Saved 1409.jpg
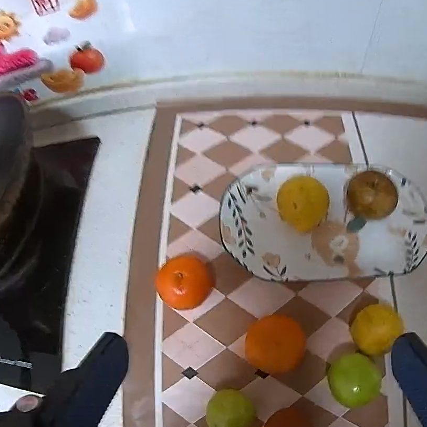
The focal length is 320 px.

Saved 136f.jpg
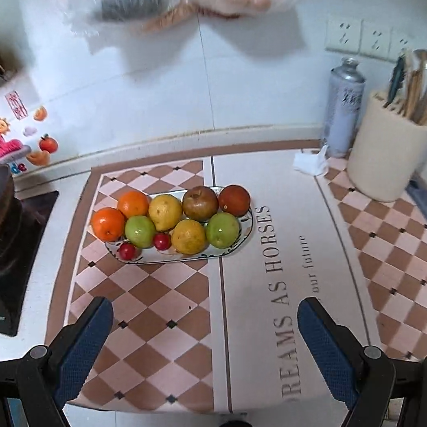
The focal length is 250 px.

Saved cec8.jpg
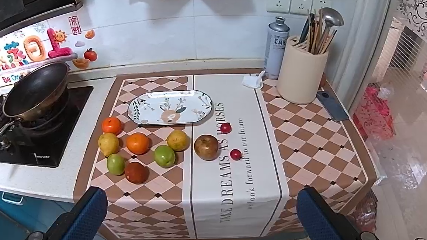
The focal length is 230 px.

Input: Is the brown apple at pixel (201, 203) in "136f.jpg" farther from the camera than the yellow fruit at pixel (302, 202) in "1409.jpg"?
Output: yes
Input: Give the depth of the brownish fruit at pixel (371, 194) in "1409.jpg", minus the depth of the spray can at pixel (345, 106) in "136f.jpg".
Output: -6.7 cm
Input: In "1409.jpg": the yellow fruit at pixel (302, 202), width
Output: 6.4 cm
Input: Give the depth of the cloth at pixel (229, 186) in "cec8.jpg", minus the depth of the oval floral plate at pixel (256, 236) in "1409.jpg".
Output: 15.8 cm
